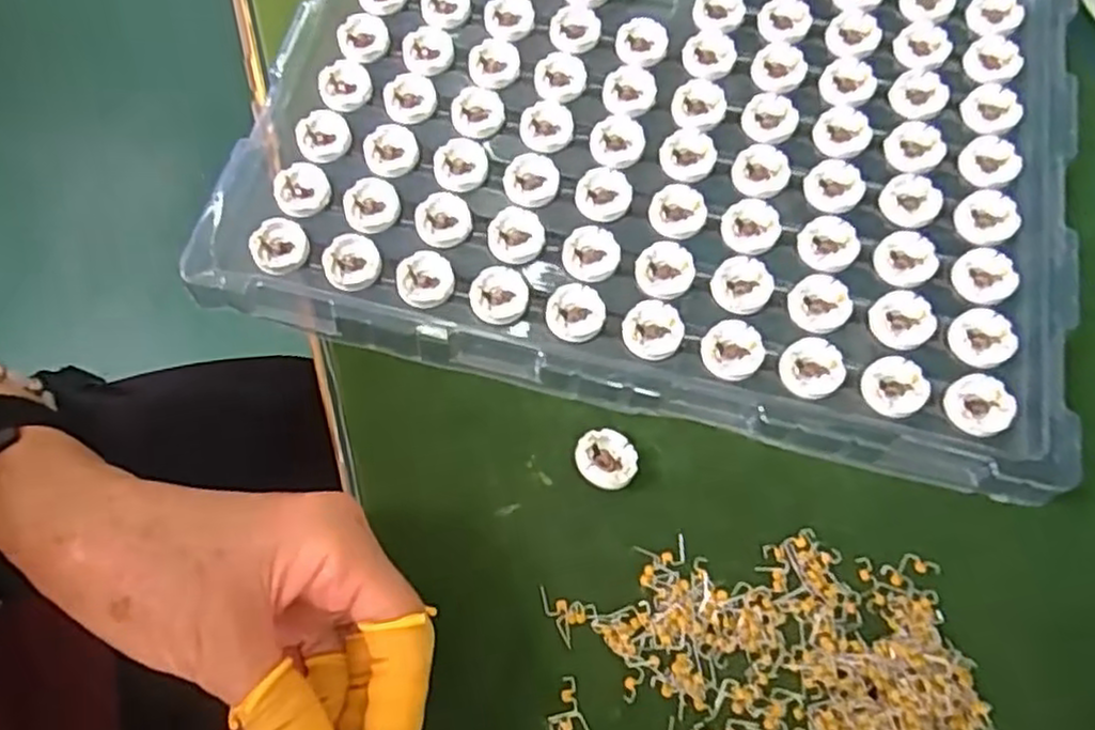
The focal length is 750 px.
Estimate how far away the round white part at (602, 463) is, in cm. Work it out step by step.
Endpoints: (573, 459), (639, 459)
True size ≈ 2.5 cm
Size in pixels = 639 - 573 = 66 px
Distance from the camera = focal length · true size / size in pixels = 750 · 2.5 / 66 = 28.4 cm
